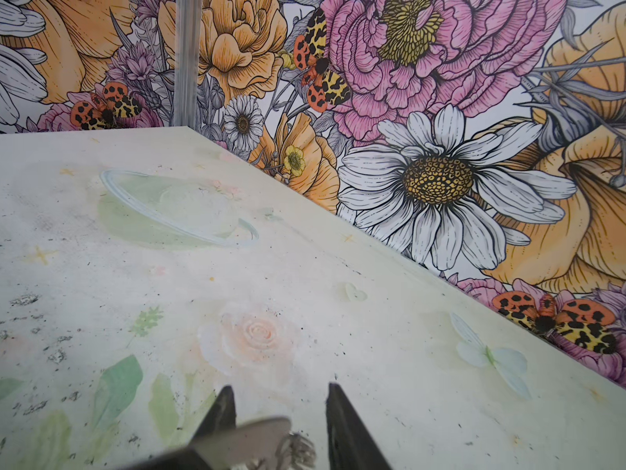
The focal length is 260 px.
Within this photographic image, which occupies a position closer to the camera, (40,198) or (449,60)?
(40,198)

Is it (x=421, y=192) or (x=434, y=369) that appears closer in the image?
(x=434, y=369)

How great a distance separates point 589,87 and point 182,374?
576 mm

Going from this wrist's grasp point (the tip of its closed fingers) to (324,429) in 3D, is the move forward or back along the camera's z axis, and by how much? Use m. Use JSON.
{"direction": "forward", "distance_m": 0.127}

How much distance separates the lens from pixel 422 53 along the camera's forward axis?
0.46 metres

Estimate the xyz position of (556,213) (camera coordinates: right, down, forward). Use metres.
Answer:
(0.361, -0.029, 0.445)

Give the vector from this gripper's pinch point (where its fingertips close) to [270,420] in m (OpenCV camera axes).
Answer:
(-0.025, 0.088, 0.117)

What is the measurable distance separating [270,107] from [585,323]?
67.9 centimetres

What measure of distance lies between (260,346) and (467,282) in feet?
1.43

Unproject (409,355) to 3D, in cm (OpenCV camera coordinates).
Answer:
(11.2, 13.4, 32.5)

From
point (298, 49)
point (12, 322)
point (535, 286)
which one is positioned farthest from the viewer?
point (298, 49)

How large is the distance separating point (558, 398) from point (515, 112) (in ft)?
1.19

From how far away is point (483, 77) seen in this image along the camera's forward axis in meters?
0.43

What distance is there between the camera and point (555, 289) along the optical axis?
0.47 meters

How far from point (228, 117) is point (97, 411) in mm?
645

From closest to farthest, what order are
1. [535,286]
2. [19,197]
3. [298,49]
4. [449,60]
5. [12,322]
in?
1. [12,322]
2. [19,197]
3. [449,60]
4. [535,286]
5. [298,49]

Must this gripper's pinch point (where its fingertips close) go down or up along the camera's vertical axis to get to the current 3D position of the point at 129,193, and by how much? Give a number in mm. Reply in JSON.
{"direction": "up", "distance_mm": 114}

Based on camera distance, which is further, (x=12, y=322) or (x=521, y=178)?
(x=521, y=178)

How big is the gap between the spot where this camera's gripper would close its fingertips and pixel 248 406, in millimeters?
149

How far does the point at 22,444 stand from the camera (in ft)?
0.46

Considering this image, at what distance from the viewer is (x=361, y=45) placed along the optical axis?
19.40 inches

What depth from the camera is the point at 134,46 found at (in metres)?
0.54

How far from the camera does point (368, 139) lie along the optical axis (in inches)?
21.00

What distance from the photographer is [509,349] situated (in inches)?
15.72

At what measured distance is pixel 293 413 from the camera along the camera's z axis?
0.22 metres

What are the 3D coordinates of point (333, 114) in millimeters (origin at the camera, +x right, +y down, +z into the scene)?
(38, -225, 550)

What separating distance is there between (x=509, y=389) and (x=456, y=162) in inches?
12.57
